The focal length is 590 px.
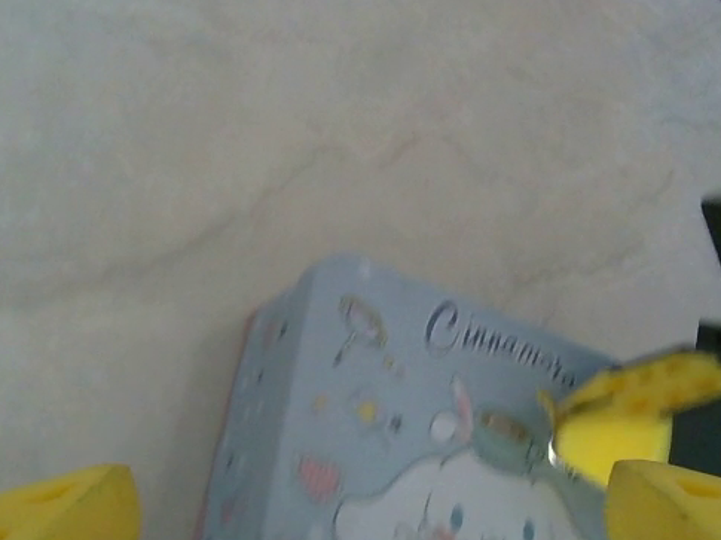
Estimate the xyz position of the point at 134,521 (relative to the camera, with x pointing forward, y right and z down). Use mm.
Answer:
(93, -36, 40)

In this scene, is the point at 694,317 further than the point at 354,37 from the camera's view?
Yes

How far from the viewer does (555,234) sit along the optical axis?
39.6 centimetres

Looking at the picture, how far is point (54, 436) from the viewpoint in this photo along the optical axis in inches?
8.46

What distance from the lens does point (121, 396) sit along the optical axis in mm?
231

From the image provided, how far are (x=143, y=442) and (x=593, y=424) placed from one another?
0.17m

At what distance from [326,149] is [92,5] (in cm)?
13.0

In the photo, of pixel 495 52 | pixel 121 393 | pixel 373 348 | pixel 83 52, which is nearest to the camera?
pixel 373 348

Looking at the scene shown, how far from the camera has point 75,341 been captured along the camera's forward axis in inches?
8.98

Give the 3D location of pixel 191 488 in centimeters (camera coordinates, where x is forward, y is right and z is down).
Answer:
(23.3, -6.8, 8.8)

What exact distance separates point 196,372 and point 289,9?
21.3 centimetres

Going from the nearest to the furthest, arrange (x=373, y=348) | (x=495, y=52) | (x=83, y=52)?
(x=373, y=348) → (x=83, y=52) → (x=495, y=52)

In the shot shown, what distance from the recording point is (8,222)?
0.23m

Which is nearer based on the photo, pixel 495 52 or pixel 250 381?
pixel 250 381

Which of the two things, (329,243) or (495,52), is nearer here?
(329,243)

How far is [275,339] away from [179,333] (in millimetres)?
55

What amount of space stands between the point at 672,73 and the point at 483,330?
0.47 m

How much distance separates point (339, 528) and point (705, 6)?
0.72 meters

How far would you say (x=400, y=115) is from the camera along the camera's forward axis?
355 mm

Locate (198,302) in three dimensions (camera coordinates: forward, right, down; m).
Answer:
(0.258, -0.071, 0.014)

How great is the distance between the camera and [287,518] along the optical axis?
0.568 ft

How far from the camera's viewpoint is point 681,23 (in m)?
0.61

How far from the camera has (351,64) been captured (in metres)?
0.35
